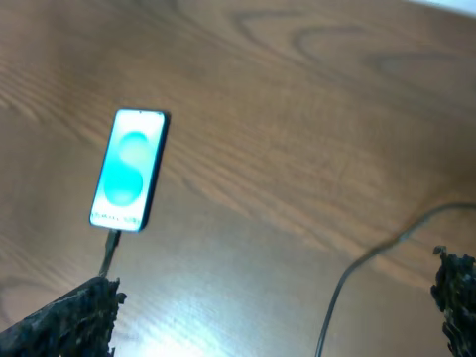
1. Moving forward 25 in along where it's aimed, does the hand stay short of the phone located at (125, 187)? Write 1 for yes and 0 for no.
0
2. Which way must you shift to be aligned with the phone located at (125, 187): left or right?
Left.
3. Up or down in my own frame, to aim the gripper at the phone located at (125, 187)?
Down.
